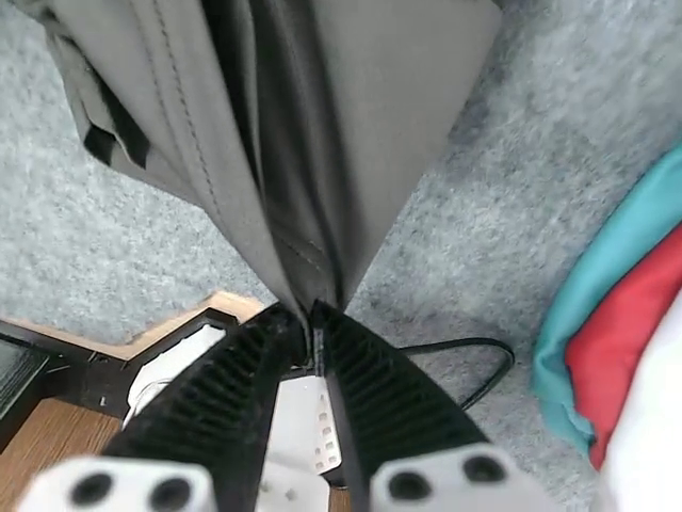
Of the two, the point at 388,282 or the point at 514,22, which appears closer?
the point at 514,22

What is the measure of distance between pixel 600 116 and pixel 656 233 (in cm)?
4.3

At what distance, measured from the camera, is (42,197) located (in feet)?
0.632

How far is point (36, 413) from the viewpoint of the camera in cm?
23.9

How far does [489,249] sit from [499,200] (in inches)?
0.81

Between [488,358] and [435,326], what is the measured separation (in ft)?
0.097

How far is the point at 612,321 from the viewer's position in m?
0.166

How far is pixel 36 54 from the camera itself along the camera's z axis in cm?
16.4

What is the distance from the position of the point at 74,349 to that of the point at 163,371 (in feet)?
0.158

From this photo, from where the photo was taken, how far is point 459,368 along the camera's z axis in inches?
8.64

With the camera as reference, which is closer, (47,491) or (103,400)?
(47,491)

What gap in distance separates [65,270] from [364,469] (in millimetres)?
180

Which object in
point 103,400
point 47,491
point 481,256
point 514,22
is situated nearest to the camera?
point 47,491

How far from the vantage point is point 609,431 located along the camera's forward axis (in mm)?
169

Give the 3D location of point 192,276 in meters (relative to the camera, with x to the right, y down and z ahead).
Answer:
(-0.061, 0.012, 0.206)

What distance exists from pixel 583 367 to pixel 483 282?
4.6 centimetres

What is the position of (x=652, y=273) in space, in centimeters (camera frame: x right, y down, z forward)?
(10.3, 0.8, 15.8)

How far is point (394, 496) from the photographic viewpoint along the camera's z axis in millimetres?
72

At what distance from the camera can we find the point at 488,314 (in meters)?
0.202

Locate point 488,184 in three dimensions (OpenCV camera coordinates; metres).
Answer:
(0.055, -0.023, 0.174)

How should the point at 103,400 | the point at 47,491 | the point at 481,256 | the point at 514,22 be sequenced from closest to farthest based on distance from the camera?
1. the point at 47,491
2. the point at 514,22
3. the point at 481,256
4. the point at 103,400

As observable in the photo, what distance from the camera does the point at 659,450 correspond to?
15.1cm
